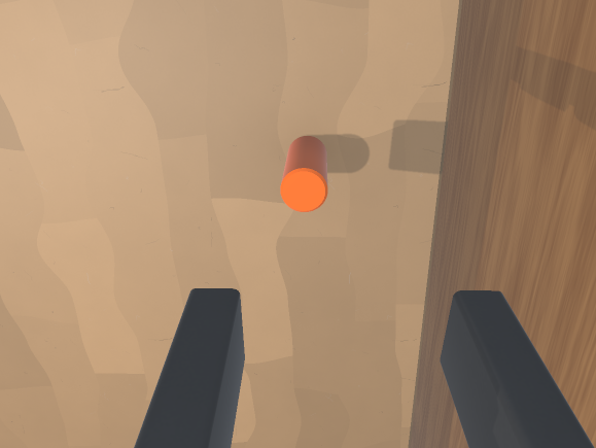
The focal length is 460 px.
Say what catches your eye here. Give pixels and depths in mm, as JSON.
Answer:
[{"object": "cylinder", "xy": [305, 175], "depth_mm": 199}]

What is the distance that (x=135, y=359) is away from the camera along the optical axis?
0.321 metres

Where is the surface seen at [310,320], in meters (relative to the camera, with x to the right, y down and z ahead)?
(0.008, 0.063, 0.300)

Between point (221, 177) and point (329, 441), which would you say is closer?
point (221, 177)

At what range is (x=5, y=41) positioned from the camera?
0.232 metres

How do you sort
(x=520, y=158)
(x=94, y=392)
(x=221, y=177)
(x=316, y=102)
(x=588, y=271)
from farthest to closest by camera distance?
(x=520, y=158) → (x=588, y=271) → (x=94, y=392) → (x=221, y=177) → (x=316, y=102)

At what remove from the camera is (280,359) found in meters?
0.315

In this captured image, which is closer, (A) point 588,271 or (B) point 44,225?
(B) point 44,225

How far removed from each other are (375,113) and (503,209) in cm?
39.0

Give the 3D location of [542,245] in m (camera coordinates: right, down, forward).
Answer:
(0.248, 0.022, 0.462)

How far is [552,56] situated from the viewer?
1.453 ft

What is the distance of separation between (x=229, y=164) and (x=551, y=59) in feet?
1.196

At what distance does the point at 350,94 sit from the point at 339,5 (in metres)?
0.041

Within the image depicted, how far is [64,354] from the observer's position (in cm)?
32.2

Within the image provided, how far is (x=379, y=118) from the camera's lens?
0.240 metres

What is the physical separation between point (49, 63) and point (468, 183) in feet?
1.977

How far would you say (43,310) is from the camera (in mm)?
305

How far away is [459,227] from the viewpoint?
748mm
